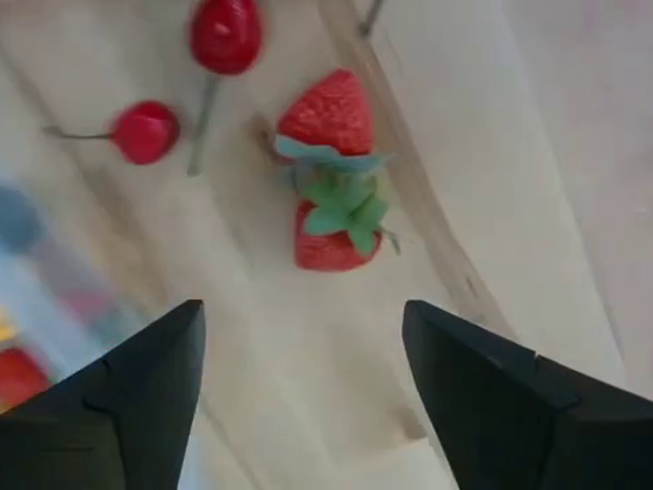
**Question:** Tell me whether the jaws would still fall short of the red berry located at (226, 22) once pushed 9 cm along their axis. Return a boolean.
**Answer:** false

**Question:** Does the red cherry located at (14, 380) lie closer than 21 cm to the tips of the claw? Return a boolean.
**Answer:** true

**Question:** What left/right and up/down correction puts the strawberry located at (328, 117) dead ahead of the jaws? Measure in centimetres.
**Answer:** right by 0.7 cm; up by 4.4 cm

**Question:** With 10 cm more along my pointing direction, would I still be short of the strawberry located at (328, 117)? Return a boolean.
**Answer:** false

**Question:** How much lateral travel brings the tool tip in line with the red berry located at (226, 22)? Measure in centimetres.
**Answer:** left by 2.6 cm

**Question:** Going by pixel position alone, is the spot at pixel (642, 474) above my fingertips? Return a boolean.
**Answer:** false

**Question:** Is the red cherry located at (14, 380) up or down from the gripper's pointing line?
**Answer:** down

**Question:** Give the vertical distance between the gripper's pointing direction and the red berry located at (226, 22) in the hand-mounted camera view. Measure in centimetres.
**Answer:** up by 7.3 cm

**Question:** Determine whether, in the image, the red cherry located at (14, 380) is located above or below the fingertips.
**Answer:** below

